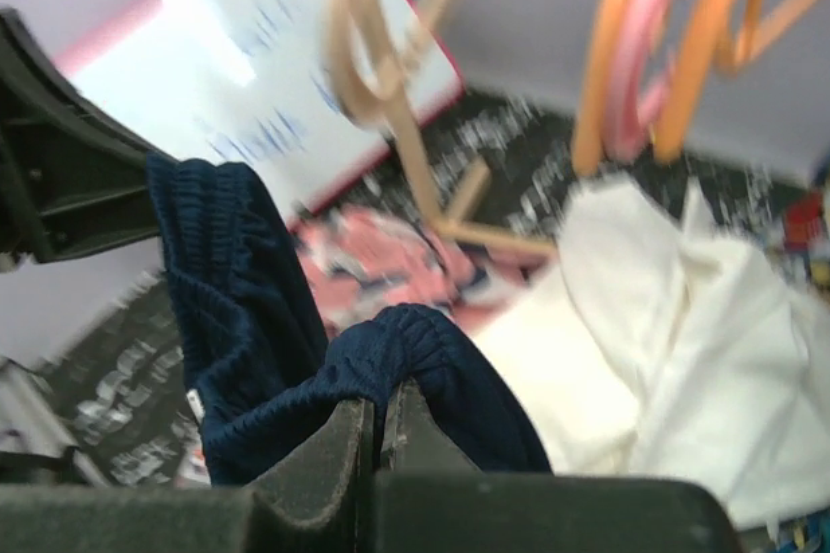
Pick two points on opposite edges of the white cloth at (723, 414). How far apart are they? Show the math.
Real size ≈ 29.0 cm
Endpoints: (555, 264), (825, 505)
Apparent size = sqrt((825 - 555)^2 + (505 - 264)^2) = 362 px
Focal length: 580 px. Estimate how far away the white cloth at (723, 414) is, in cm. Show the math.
Depth = focal length * real size / apparent size = 580 * 29.0 / 362 = 46.5 cm
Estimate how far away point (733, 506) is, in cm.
44.2
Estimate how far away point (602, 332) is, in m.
0.492
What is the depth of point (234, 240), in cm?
27.7
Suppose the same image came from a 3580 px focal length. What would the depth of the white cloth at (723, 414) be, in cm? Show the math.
Depth = focal length * real size / apparent size = 3580 * 29.0 / 362 = 286.8 cm
